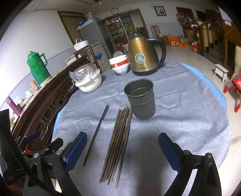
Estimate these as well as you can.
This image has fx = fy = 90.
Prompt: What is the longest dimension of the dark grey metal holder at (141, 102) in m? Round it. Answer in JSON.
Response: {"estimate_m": 0.12}

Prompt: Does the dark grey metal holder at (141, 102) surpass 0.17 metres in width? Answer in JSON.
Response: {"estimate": false}

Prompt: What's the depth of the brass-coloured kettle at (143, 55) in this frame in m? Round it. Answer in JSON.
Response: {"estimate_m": 0.39}

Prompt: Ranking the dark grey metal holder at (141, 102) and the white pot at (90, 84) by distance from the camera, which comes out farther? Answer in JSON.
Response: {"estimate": "white pot"}

